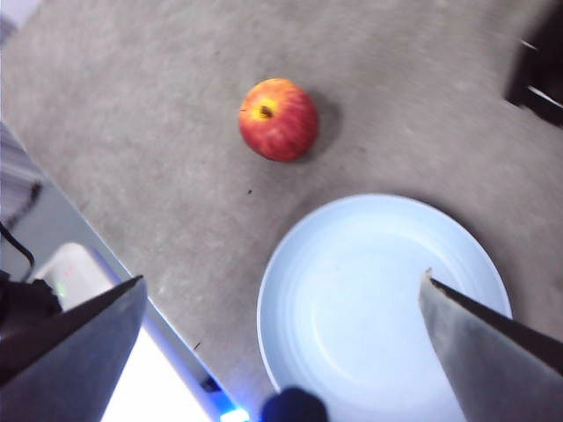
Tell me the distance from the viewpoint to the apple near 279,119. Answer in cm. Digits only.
34.5
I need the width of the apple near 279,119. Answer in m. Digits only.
0.074
